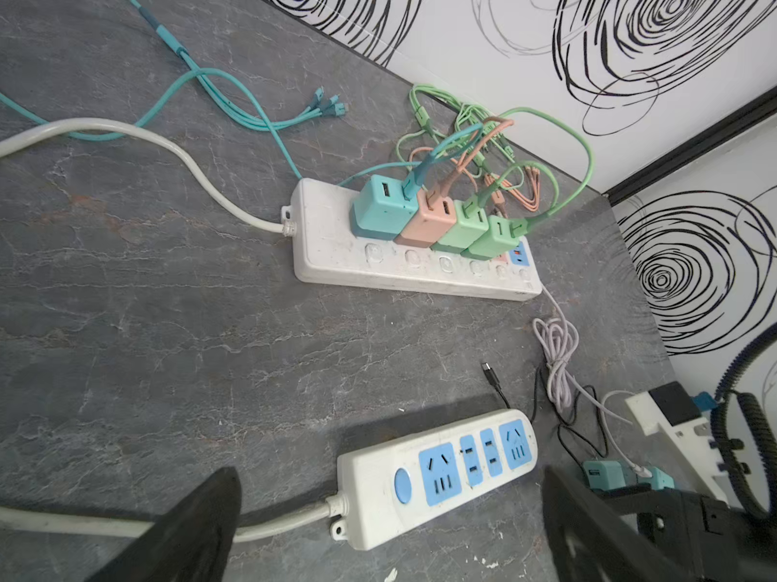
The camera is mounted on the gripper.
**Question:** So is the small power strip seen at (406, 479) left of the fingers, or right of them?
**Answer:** right

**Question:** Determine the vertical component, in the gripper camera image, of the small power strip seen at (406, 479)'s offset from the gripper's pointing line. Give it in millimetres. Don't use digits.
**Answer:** down by one hundred twenty-one millimetres

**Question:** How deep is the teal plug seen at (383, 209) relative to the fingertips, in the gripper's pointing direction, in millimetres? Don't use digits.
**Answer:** one hundred eighty-four millimetres

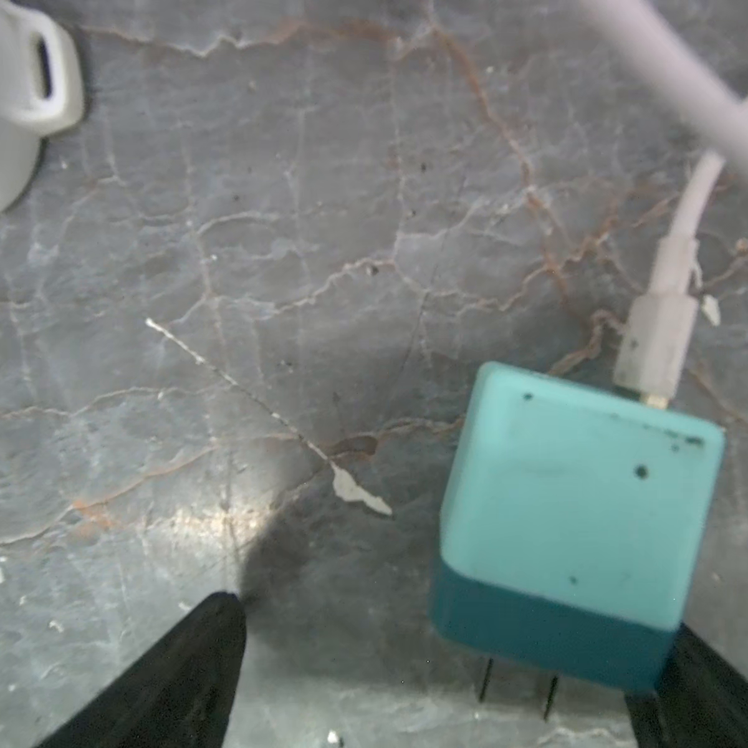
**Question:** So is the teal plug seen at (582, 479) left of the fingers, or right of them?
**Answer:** right

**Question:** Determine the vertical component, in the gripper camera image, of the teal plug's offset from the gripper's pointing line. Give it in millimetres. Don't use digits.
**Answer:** up by forty-one millimetres

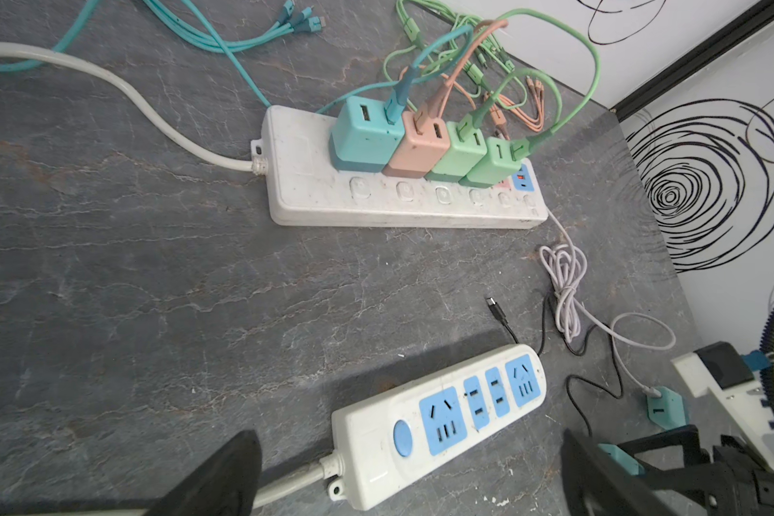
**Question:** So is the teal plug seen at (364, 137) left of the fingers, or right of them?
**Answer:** left

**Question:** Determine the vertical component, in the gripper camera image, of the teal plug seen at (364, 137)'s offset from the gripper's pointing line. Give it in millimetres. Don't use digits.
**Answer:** up by fifty-eight millimetres

